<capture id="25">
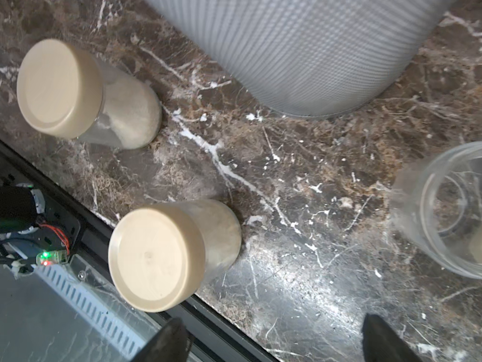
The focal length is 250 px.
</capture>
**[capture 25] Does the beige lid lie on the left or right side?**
Left

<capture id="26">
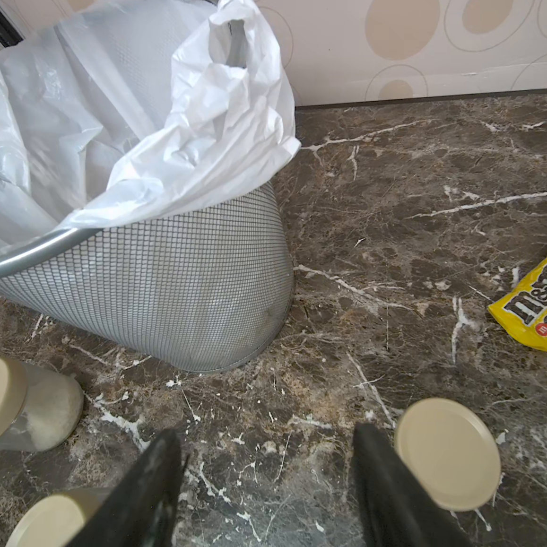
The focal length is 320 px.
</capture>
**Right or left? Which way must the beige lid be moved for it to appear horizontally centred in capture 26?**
Right

